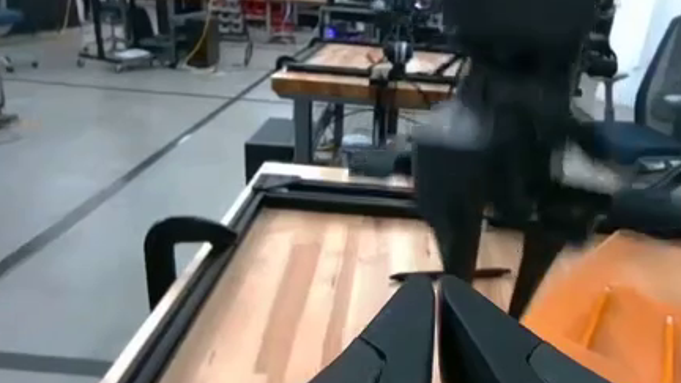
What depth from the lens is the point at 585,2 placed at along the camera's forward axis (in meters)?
0.20

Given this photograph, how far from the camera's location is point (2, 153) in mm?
3530

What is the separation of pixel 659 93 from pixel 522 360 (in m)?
2.98

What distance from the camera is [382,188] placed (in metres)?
0.79

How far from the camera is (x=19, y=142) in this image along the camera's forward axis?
12.256 ft

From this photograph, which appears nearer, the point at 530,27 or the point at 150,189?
the point at 530,27

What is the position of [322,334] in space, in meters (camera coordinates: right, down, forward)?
(-0.016, 0.137, 0.485)

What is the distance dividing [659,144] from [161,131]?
341.4 centimetres

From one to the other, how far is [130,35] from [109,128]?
259.7 cm

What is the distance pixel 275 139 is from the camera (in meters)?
2.30

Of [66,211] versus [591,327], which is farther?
[66,211]

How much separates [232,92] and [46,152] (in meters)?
2.12

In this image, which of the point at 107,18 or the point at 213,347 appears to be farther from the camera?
the point at 107,18

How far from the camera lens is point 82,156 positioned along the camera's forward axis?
11.574ft

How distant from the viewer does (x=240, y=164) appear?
3.52 m

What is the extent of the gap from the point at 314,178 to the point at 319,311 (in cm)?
33.2

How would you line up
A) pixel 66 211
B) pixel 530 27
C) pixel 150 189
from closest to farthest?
pixel 530 27 → pixel 66 211 → pixel 150 189

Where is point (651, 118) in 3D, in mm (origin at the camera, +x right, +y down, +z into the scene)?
(1667, -391, 2575)

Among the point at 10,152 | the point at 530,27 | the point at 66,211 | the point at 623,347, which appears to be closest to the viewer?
the point at 530,27

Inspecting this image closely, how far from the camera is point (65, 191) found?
3017 millimetres

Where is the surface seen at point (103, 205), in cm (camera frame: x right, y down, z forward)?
(-125.0, 8.0, 285.5)

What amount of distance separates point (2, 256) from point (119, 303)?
700 mm

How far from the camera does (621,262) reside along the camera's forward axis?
1.830ft
